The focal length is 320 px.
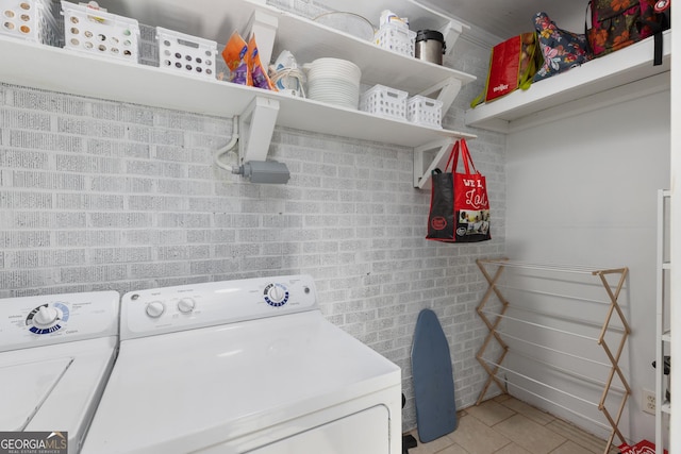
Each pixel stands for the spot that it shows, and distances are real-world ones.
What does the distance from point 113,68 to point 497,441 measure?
2651mm

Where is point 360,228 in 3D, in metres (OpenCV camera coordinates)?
(0.12, 0.01, 1.90)

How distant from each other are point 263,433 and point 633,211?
2.28 m

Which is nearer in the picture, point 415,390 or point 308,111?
point 308,111

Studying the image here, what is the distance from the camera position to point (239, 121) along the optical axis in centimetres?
151

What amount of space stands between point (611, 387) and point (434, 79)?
7.08 ft

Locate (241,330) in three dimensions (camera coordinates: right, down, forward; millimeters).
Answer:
(-374, 388, 1211)

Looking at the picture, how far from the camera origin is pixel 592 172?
206cm

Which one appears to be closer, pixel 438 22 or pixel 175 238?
pixel 175 238

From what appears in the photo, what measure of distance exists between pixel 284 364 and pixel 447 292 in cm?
161

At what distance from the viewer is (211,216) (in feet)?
4.87

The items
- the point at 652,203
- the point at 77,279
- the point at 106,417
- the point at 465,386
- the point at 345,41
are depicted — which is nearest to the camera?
the point at 106,417

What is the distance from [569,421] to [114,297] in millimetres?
2745

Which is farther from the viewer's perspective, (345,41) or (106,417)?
(345,41)

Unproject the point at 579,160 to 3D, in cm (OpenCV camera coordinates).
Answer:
(157, -44, 212)

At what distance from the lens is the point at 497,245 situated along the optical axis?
8.26ft

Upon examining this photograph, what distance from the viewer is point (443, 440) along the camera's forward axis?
1.99m

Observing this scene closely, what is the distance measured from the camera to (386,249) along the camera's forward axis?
200 centimetres

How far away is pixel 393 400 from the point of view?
895 mm

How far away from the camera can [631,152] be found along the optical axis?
189 cm

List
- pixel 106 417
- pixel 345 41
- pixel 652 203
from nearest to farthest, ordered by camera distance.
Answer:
1. pixel 106 417
2. pixel 345 41
3. pixel 652 203

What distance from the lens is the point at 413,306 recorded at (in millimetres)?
2105

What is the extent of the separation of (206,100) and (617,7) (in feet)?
6.54
